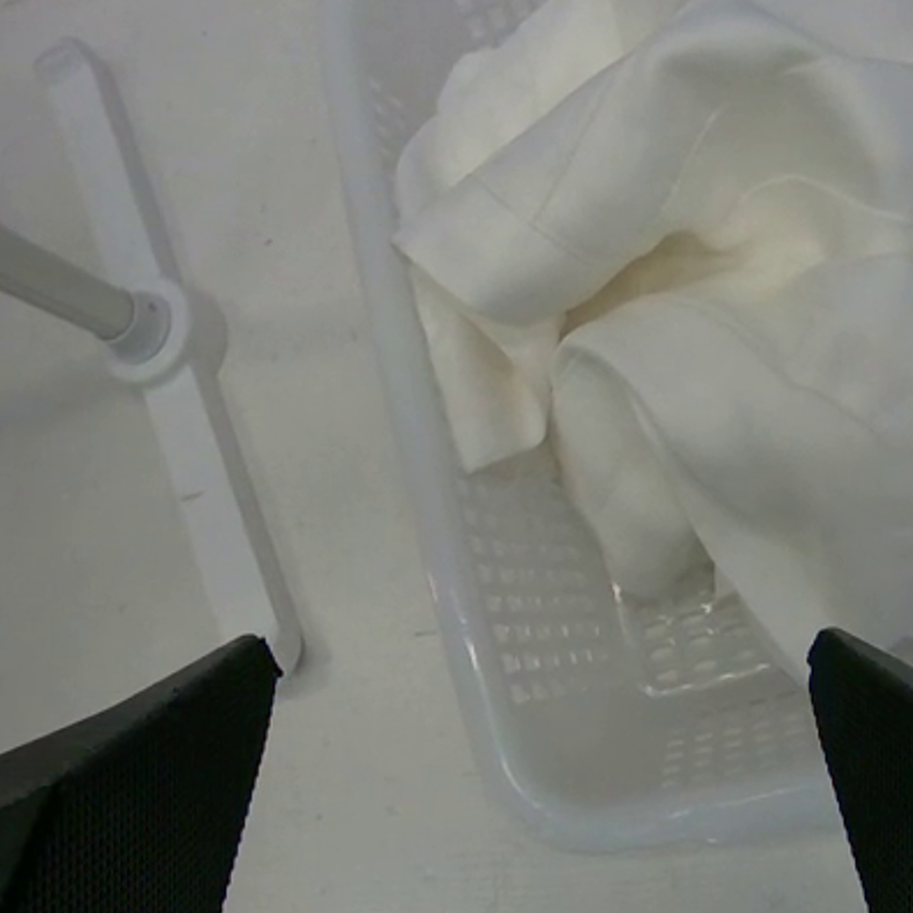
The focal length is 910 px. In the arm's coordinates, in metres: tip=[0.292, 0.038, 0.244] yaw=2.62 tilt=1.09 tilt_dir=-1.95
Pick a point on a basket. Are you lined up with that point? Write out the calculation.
Basket: pixel (627, 724)
Spot straight below the gripper: (697, 670)
Gap right in the image ≈ -0.023 m
Gap up in the image ≈ -0.020 m
Image right, in the arm's axes = (cos(yaw), sin(yaw)) = (cos(2.62), sin(2.62)) = (-0.867, 0.498)
Image up, in the arm's axes = (-sin(yaw), cos(yaw)) = (-0.498, -0.867)
Move = gap right × image right + gap up × image up = -0.023 × (-0.867, 0.498) + (-0.020) × (-0.498, -0.867) = (0.030, 0.006) m
New position = tip + move = (0.292, 0.038) + (0.030, 0.006) = (0.322, 0.044) m
Length of the move = √(0.030² + 0.006²) = 0.031 m
Lined up (within 0.02 m)? 0.031 ≥ 0.02, so no
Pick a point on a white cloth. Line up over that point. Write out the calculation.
White cloth: pixel (740, 223)
Spot straight below the gripper: (697, 670)
Gap right in the image ≈ 0.029 m
Gap up in the image ≈ 0.144 m
Image right, in the arm's axes = (cos(yaw), sin(yaw)) = (cos(2.62), sin(2.62)) = (-0.867, 0.498)
Image up, in the arm's axes = (-sin(yaw), cos(yaw)) = (-0.498, -0.867)
Move = gap right × image right + gap up × image up = 0.029 × (-0.867, 0.498) + 0.144 × (-0.498, -0.867) = (-0.097, -0.110) m
New position = tip + move = (0.292, 0.038) + (-0.097, -0.110) = (0.195, -0.072) m
Length of the move = √((-0.097)² + (-0.110)²) = 0.147 m
Lined up to begin with (within 0.02 m)? 0.147 ≥ 0.02, so no
